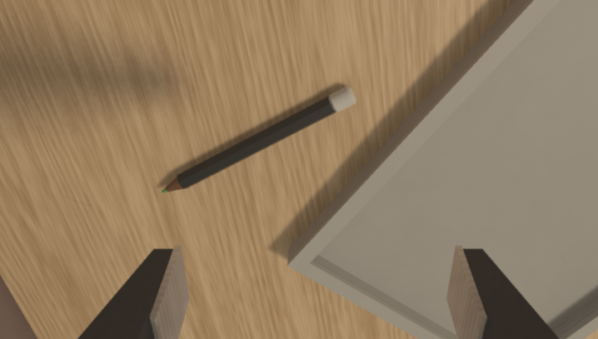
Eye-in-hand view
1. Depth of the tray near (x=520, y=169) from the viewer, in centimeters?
approx. 24.1 centimeters
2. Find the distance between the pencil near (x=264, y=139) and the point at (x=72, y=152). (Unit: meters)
approx. 0.089 meters
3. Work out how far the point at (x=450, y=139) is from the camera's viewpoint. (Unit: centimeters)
approx. 23.4 centimeters
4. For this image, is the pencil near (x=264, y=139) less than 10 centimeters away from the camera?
no
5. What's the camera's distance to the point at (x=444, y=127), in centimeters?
approx. 23.2 centimeters
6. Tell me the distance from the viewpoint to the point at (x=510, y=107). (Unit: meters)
approx. 0.226 meters
